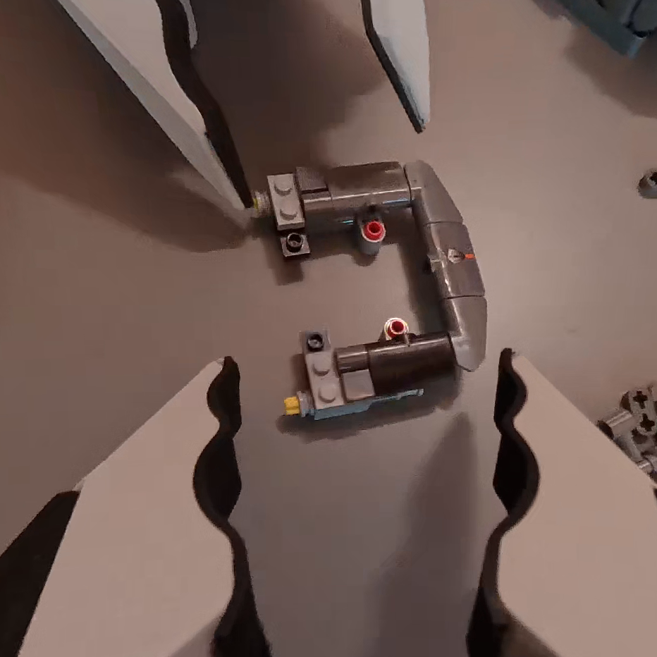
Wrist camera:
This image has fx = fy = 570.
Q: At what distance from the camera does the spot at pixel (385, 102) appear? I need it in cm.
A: Around 20.6 cm.
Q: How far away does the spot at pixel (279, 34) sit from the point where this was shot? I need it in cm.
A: It's about 21.5 cm away.
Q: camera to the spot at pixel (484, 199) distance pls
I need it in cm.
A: I'd estimate 19.3 cm.
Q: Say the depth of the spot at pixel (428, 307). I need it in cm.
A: Approximately 17.9 cm.
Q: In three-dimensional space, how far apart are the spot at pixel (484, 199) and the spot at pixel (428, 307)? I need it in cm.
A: approx 4.4 cm
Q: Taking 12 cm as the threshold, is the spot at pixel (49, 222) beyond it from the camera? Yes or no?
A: yes
